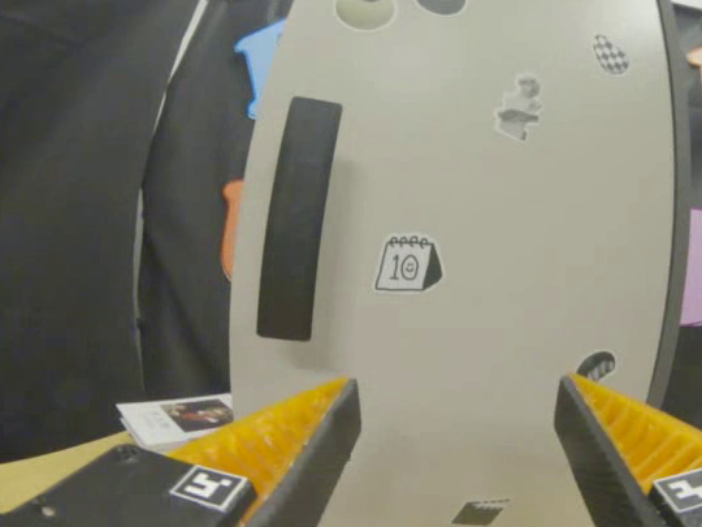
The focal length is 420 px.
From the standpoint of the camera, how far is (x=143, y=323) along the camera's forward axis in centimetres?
111.2

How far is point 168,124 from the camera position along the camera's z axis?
1.045 metres

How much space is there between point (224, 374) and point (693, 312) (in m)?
1.147

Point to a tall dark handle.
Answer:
(298, 220)

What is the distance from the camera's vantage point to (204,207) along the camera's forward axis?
1.049 m

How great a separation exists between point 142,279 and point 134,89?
598 millimetres

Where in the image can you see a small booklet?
(177, 418)

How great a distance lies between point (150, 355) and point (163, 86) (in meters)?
0.880

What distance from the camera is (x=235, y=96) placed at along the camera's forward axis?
3.415ft

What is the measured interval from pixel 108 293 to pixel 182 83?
68.6 cm

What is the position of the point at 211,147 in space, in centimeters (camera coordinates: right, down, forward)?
(-39.5, -34.0, 105.6)

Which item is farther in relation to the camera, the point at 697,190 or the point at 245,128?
the point at 245,128

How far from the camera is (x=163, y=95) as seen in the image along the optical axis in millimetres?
1049

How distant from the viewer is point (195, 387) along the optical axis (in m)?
1.053

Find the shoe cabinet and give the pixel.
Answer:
[467, 266]

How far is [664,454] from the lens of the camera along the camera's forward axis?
77 millimetres

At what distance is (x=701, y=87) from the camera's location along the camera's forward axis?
2.160 ft

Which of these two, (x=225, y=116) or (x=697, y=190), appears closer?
(x=697, y=190)

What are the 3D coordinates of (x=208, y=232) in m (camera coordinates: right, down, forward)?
(-0.374, -0.081, 1.042)
